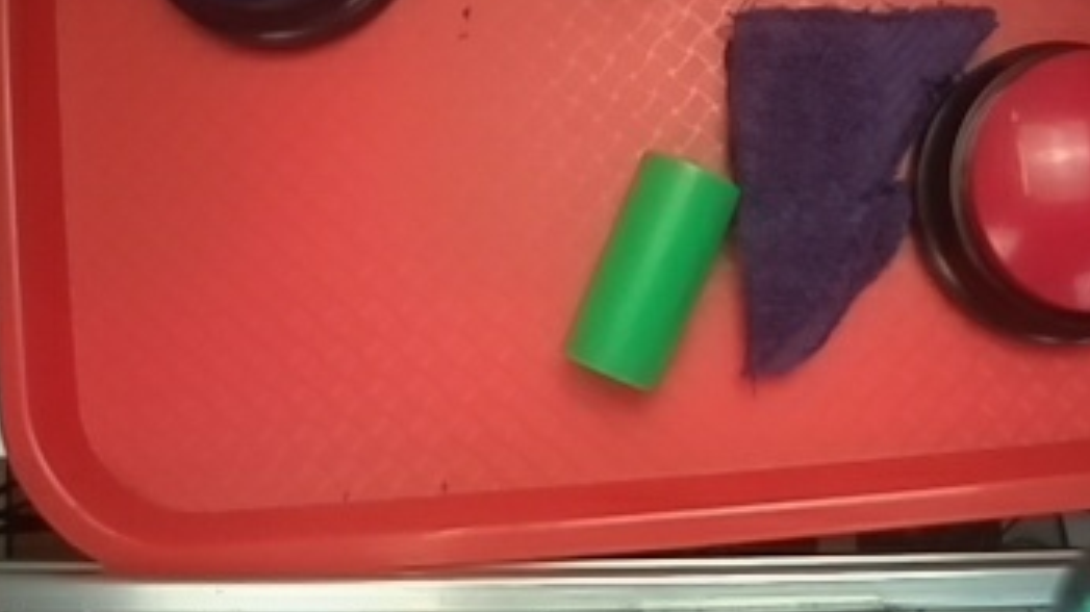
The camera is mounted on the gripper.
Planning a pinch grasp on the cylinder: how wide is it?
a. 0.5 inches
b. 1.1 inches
b. 1.1 inches
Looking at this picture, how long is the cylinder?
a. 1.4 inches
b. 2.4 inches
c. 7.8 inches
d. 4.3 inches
b. 2.4 inches
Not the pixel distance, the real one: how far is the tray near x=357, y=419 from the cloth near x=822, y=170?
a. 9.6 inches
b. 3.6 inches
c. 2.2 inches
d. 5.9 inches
d. 5.9 inches
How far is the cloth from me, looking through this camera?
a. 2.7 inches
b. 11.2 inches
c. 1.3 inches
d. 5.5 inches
b. 11.2 inches
